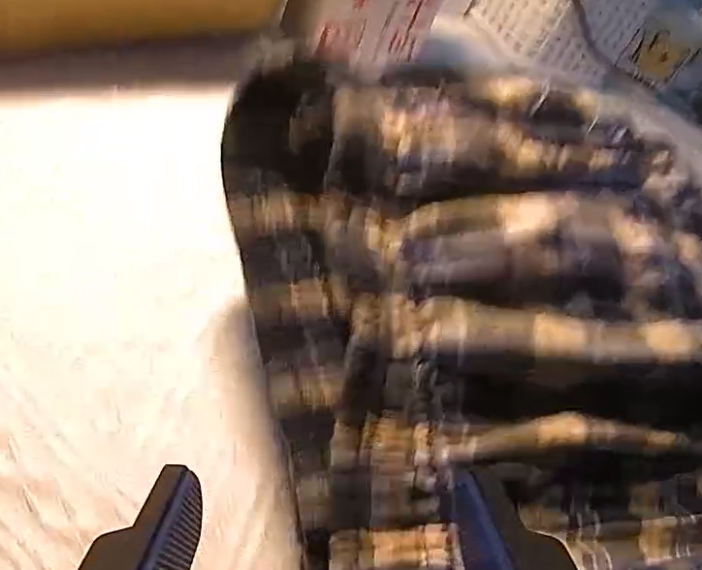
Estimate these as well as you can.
Let me check the distance from the spot at (x=535, y=182) to the spot at (x=70, y=481). Measure in millimeters. A rough figure will do. Number only.
Answer:
149
What distance separates the spot at (x=525, y=254) from the camera (millimeters)? A rough figure will do. Number only.
Answer:
148
Find the depth of the spot at (x=70, y=481). Measure in millimeters. A rough figure will do. Number only.
Answer:
131
I need to know: is the spot at (x=81, y=56) nearer the camera than the spot at (x=535, y=182) is?
Answer:
Nope.
Find the depth of the spot at (x=405, y=172). Measure in millimeters. A rough figure will do. Number only.
Answer:
145
